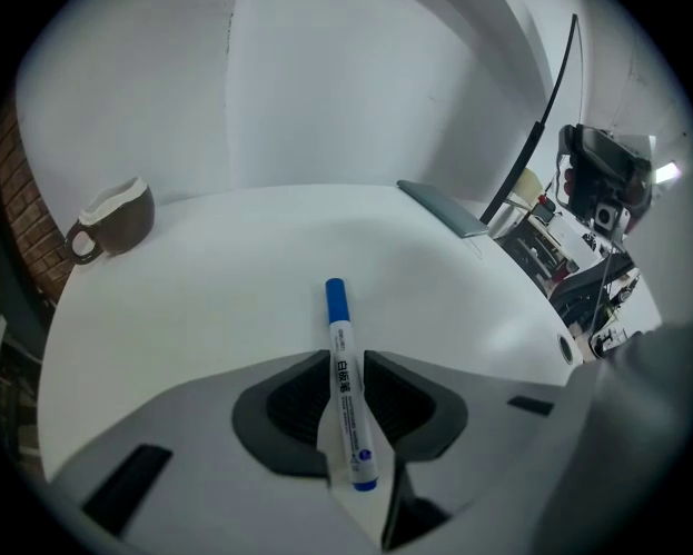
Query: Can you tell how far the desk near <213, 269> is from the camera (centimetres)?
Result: 13.7
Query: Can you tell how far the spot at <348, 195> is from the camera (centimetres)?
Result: 29.5
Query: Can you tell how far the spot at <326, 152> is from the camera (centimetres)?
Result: 41.5
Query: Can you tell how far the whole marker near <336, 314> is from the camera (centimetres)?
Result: 12.6
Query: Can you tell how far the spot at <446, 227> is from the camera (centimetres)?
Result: 30.0
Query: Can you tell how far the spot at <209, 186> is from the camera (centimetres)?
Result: 21.0
